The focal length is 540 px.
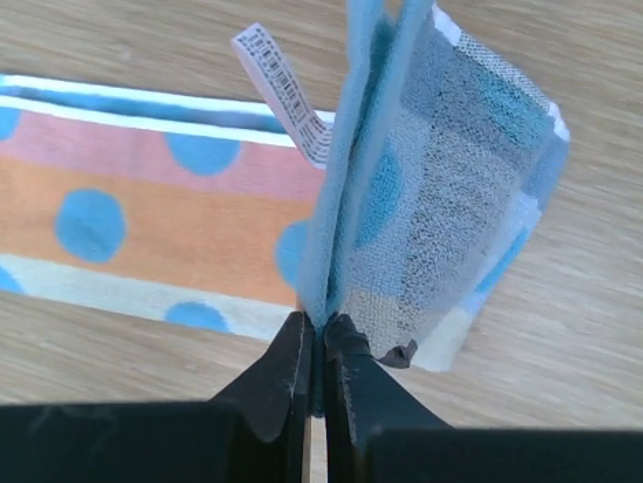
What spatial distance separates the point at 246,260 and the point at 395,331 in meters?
0.16

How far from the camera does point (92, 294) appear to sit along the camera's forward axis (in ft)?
1.11

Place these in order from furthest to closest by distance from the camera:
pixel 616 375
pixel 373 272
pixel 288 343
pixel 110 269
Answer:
pixel 110 269 > pixel 616 375 > pixel 373 272 > pixel 288 343

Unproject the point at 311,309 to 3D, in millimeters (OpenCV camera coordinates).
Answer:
(-2, 17, 134)

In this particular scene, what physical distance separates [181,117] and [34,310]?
16.3cm

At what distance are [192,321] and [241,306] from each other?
0.03 m

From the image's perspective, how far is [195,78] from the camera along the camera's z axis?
0.31m

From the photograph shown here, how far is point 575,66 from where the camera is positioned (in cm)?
27.6

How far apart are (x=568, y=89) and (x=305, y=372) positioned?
0.24 metres

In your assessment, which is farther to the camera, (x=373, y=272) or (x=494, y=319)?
(x=494, y=319)

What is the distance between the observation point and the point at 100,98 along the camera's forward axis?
12.32 inches

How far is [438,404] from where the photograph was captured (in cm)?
32.0

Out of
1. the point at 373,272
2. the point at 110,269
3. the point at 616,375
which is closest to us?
the point at 373,272

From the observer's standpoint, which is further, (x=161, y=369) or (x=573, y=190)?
(x=161, y=369)

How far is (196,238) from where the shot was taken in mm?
323

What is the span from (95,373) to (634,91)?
359 mm

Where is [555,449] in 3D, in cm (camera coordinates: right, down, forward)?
(1.5, 1.3, 3.2)

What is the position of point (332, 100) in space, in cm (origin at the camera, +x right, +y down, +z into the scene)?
(0.6, -7.7, 29.7)

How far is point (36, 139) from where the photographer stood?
0.32 metres

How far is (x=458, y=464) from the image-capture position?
33mm

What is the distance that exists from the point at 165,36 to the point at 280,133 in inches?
3.33

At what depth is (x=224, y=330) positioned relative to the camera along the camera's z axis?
1.083ft

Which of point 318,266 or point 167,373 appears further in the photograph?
point 167,373
